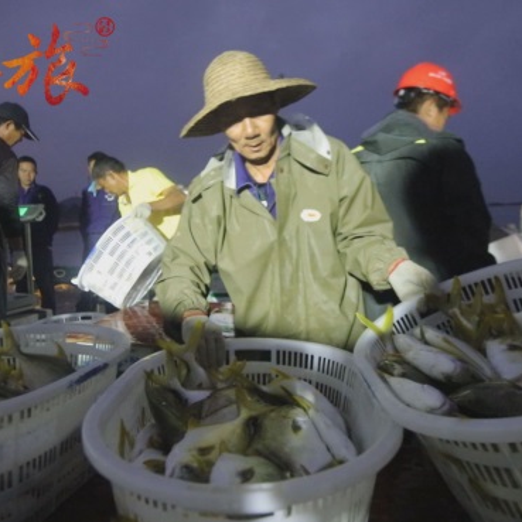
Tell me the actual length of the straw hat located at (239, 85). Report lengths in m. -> 0.40
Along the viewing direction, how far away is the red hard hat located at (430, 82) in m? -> 2.21
